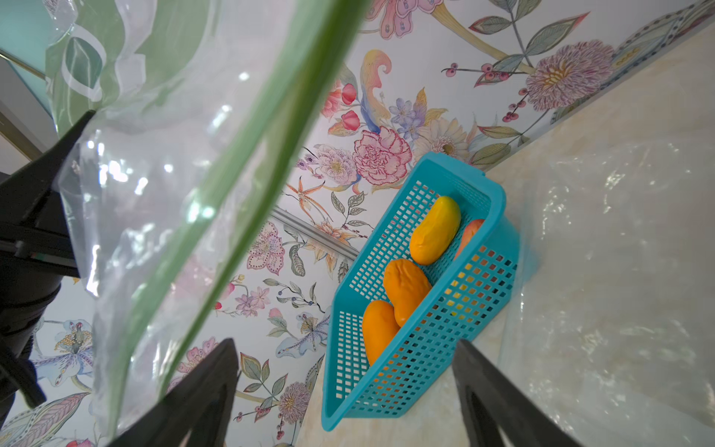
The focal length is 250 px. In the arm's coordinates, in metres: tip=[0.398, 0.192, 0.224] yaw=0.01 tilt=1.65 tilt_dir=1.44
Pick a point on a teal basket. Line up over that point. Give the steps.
Teal basket: pixel (378, 390)
Where the gripper would land: below the image
Offset right in the image ≈ -0.161 m
Offset up in the image ≈ 0.159 m
Image right, in the arm's axes = (cos(yaw), sin(yaw)) = (cos(0.01), sin(0.01)) = (1.000, 0.010)
Image up, in the arm's axes = (-sin(yaw), cos(yaw)) = (-0.010, 1.000)
Move = offset right × image right + offset up × image up = -0.161 × (1.000, 0.010) + 0.159 × (-0.010, 1.000) = (-0.163, 0.157) m
Target = tip + move = (0.398, 0.192) + (-0.163, 0.157) = (0.235, 0.349) m
Distance to move = √((-0.163)² + 0.157²) = 0.226 m
Lined up already (within 0.02 m)? 0.226 ≥ 0.02, so no
